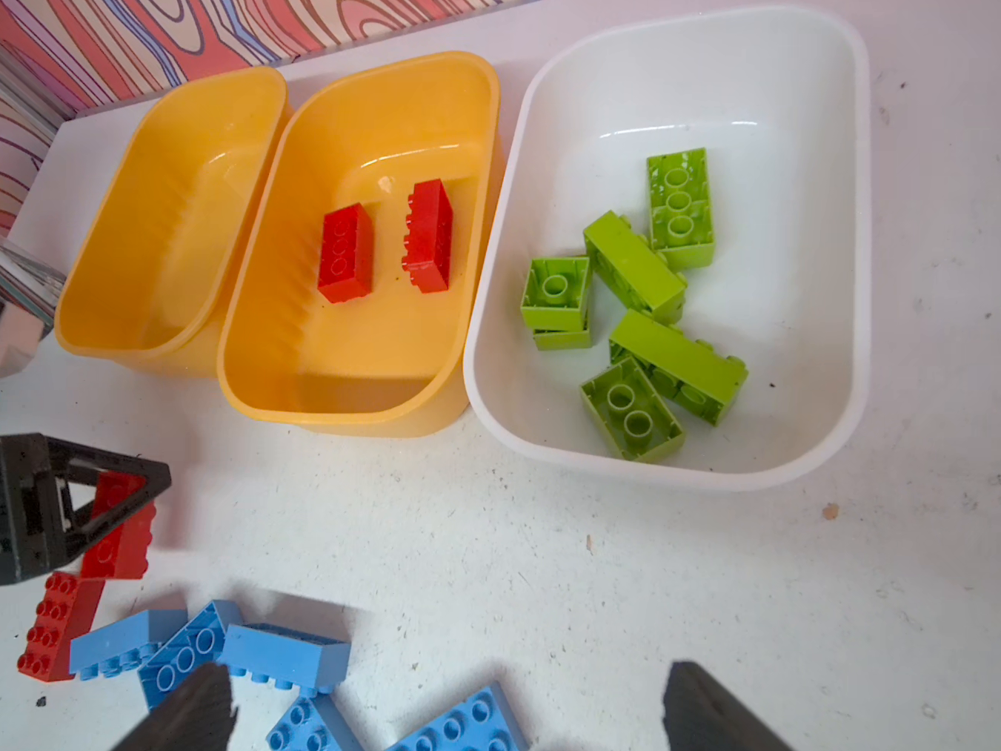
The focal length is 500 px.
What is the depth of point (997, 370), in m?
0.229
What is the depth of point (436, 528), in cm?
29.4
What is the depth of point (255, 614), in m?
0.316
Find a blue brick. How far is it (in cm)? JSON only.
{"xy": [467, 746], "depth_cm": 23.5}
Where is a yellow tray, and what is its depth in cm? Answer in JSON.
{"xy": [141, 313], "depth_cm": 44.2}
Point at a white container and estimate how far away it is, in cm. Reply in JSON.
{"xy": [748, 84], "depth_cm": 29.0}
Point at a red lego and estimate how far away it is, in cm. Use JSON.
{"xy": [348, 248], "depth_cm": 35.9}
